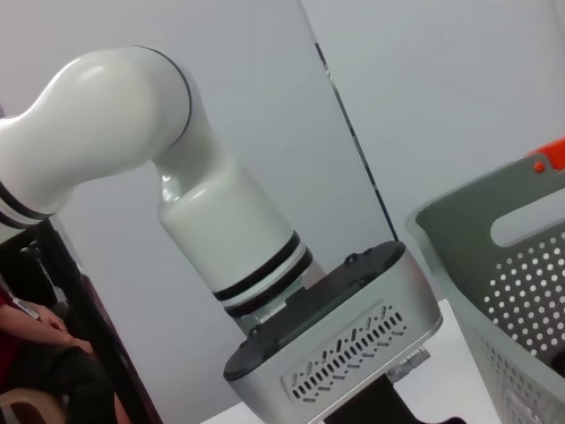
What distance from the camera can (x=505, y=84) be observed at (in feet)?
2.808

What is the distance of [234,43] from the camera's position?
2.824 ft

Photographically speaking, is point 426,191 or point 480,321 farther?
point 426,191

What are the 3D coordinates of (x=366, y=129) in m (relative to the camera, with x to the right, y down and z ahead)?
(0.109, -0.107, 0.887)

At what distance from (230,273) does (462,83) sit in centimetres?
56.4

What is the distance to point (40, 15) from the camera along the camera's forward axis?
2.790 ft

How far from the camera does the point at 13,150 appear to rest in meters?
0.377

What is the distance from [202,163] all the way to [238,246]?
5.3cm

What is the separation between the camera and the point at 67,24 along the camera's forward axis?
2.797ft

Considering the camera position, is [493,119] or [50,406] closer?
[493,119]

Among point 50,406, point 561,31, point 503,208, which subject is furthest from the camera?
point 50,406

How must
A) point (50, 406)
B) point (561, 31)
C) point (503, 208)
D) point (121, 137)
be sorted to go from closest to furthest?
point (121, 137)
point (503, 208)
point (561, 31)
point (50, 406)

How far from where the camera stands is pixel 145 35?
85.7 centimetres

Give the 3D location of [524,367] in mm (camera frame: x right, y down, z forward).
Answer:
(124, 80, 353)

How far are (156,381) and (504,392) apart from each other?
590mm

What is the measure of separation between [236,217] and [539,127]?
599 mm

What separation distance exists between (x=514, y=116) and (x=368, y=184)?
203mm

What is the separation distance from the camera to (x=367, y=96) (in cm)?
87.4

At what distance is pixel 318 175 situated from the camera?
0.903m

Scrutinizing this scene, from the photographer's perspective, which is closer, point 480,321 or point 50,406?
point 480,321

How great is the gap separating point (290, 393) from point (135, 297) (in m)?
0.593

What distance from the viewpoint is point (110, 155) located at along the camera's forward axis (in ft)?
1.207

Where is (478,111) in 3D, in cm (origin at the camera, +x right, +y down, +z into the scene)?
(25.0, -12.8, 87.0)
